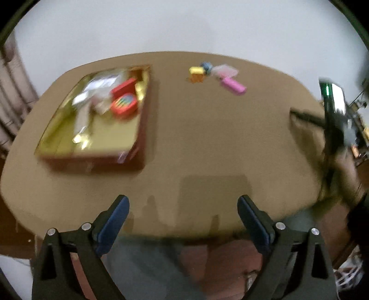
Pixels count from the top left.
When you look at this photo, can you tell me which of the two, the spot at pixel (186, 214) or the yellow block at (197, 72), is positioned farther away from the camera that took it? The yellow block at (197, 72)
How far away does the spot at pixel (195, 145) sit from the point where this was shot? 9.1 inches
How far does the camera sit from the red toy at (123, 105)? 9.0 inches
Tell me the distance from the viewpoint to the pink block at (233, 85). 12.6 inches
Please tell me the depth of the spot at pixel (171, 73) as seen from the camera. 14.0 inches
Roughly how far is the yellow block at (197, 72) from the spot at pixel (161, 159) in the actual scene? 9.4 inches
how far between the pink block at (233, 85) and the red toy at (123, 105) 10.6 inches
